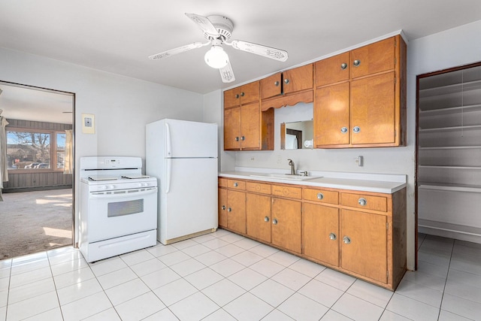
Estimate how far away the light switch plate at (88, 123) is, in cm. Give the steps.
Endpoints: (88, 113), (88, 133)
True size ≈ 26.8 cm
Apparent size = 133 - 113 = 20 px
Focal length ≈ 240 px
Distance from the camera = focal length * true size / apparent size = 240 * 26.8 / 20 = 321.6 cm
